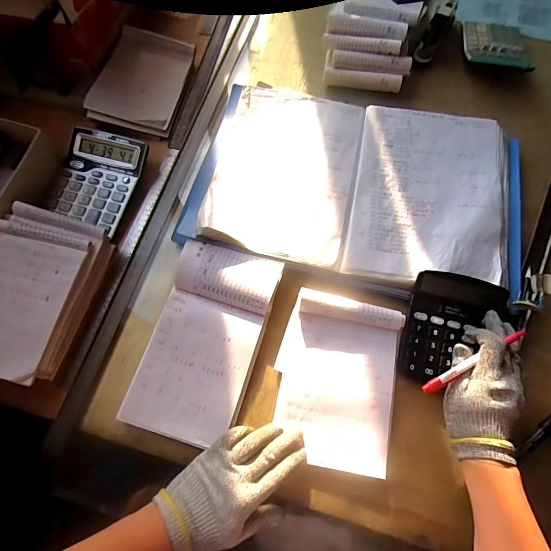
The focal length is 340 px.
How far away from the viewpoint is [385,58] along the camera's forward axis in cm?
58.8

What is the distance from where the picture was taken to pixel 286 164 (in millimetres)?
557

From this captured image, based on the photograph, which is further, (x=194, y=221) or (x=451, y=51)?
(x=451, y=51)

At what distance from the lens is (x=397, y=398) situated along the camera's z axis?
44.0cm

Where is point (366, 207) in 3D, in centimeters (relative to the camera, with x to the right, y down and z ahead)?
(13.4, -10.1, 51.2)

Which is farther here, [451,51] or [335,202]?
[451,51]

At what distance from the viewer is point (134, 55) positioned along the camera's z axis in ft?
2.106

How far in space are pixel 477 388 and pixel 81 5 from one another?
2.582 ft

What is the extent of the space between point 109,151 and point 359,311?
1.546 ft

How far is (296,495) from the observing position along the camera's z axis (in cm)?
41.0

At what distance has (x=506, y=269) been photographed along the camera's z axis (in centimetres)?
47.5

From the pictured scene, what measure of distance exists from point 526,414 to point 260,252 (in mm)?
422

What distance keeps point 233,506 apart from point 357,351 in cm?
22.5

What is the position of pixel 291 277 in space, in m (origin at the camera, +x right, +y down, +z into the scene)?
(0.023, 0.002, 0.475)

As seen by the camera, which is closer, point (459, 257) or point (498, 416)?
point (498, 416)

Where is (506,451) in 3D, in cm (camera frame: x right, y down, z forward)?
(23.7, 18.1, 35.4)

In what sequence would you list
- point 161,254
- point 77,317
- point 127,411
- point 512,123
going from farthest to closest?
point 512,123
point 161,254
point 77,317
point 127,411

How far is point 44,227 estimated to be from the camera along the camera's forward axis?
1.576 ft

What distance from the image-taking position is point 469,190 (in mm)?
514

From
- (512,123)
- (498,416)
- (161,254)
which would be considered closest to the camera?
(498,416)

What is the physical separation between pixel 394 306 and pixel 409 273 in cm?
5.3

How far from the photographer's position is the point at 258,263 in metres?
0.481

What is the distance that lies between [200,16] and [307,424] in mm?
808
